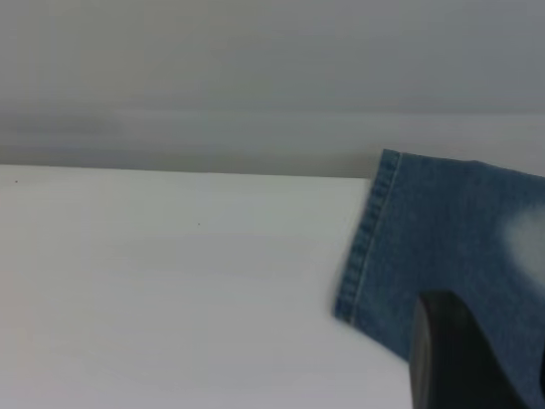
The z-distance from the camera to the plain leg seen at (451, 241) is 0.536 meters.
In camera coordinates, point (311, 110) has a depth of 0.591 meters.
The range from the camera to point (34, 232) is 0.526 meters.
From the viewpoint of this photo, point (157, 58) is 0.539 meters away.
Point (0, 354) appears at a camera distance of 0.464 meters.
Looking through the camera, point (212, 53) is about 0.534 meters away.
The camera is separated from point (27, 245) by 0.519 meters.
